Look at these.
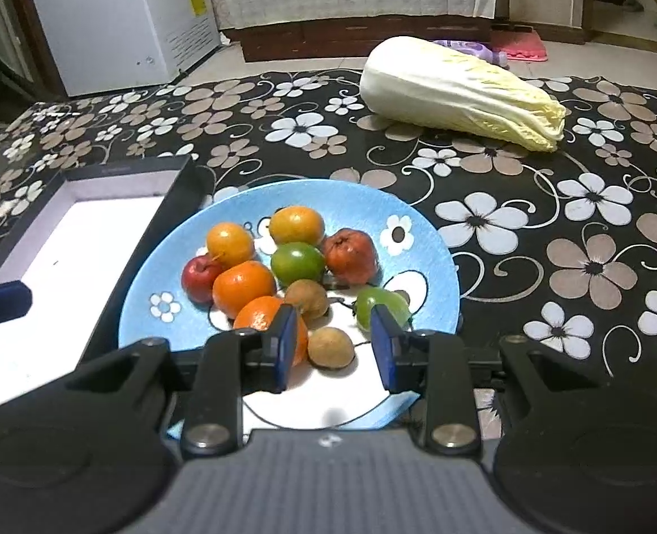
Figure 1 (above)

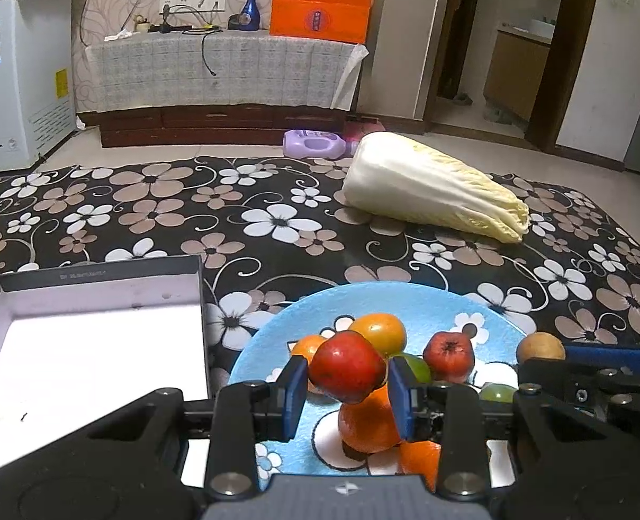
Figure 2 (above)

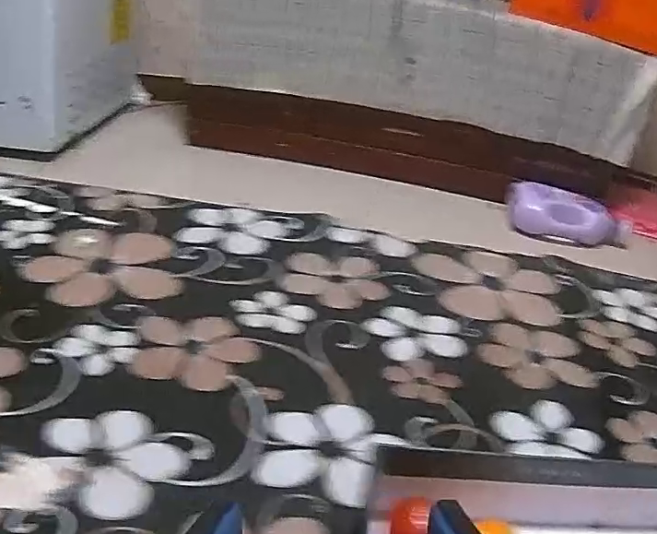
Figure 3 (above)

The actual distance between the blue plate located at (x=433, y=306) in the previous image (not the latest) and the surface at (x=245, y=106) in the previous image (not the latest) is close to 158.5 centimetres.
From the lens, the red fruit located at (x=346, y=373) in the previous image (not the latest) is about 14.7 centimetres away.
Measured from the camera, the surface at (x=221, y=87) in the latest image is 180.3 centimetres away.
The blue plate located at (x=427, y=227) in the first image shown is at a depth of 25.9 centimetres.
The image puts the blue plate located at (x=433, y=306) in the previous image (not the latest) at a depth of 27.0 centimetres.
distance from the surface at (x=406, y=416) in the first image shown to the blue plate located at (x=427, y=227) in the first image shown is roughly 11.7 centimetres
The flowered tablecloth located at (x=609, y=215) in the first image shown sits 28.4 centimetres from the camera.
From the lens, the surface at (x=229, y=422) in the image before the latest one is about 8.4 centimetres away.
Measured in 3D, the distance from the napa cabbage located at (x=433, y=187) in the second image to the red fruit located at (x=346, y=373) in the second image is 27.1 centimetres.
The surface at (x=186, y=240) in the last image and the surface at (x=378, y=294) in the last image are 14.3 centimetres apart.
